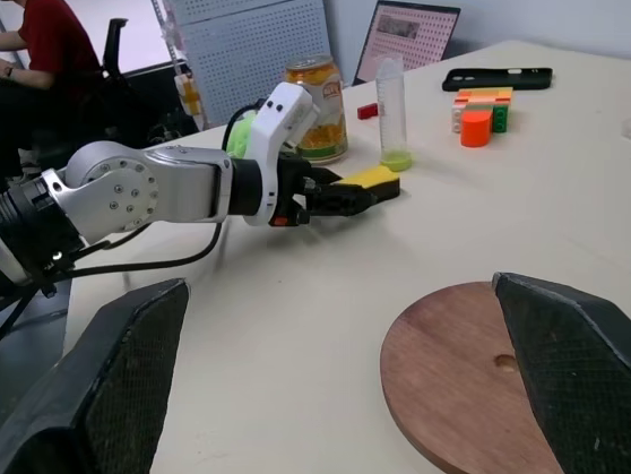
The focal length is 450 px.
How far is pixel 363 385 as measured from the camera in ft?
0.872

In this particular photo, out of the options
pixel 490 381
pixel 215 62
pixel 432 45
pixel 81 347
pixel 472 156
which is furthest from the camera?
pixel 215 62

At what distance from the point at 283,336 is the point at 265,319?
25 millimetres

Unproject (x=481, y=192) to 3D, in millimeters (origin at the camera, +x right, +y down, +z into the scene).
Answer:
(157, -42, 429)

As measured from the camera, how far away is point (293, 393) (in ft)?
0.880

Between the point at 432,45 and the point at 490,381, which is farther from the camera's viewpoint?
the point at 432,45

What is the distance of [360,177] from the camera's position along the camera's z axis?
442 millimetres

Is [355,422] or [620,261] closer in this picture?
[355,422]

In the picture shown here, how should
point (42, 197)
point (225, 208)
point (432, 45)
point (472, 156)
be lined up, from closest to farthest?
point (42, 197) < point (225, 208) < point (472, 156) < point (432, 45)

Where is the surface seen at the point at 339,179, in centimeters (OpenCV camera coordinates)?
(2.4, -5.7, 45.0)

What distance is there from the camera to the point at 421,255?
0.363 metres

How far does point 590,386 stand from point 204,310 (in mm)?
305

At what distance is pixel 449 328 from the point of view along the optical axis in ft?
0.910

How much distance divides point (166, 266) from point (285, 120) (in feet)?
0.530

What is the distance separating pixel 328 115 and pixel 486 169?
178 mm

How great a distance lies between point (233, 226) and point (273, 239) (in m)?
0.053

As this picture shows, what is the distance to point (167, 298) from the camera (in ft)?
0.284

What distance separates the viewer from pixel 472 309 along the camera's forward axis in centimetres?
28.9

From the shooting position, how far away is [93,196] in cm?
29.4

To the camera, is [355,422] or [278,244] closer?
[355,422]

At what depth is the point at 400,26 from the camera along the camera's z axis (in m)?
1.031

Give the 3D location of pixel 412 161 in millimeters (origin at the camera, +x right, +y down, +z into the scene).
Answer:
(108, -85, 508)

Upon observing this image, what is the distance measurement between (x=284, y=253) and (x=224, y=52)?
1.169 m
